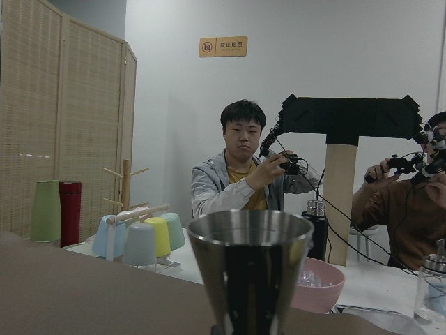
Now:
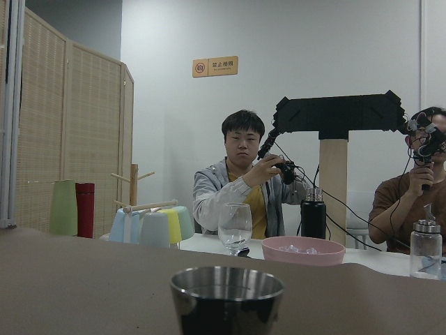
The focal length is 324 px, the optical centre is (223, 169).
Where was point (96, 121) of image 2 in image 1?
[94, 103]
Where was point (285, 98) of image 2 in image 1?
[292, 95]
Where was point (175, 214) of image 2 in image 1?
[165, 224]
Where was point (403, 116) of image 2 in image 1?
[420, 124]
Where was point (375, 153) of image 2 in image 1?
[385, 149]
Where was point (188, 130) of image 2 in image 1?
[192, 113]
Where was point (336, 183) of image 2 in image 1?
[341, 192]
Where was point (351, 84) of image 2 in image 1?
[365, 74]
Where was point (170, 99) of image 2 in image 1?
[174, 79]
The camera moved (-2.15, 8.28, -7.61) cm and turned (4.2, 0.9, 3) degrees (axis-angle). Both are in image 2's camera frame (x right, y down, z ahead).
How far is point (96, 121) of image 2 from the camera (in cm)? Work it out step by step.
Same point in image 1: (94, 103)
Lens distortion: small
Without the rotation = (94, 103) rotated by (-4.2, -0.9, -3) degrees = (87, 134)
Disparity in y = 134 − 121 = 13 px
Pixels from centre = 134 − 169 = -35 px
Depth = (focal length × move down − pixels from centre × move ahead) / disparity = (324 × 8.28 − (-35) × (-7.61)) / 13 = (2682.72 − 266.35) / 13 = 2416.37 / 13 = 185.9 cm
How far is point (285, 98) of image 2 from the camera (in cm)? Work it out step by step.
Same point in image 1: (292, 95)
Lens distortion: small
Without the rotation = (292, 95) rotated by (-4.2, -0.9, -3) degrees = (282, 117)
Disparity in y = 117 − 98 = 19 px
Pixels from centre = 117 − 169 = -52 px
Depth = (focal length × move down − pixels from centre × move ahead) / disparity = (324 × 8.28 − (-52) × (-7.61)) / 19 = (2682.72 − 395.72) / 19 = 2287 / 19 = 120.4 cm
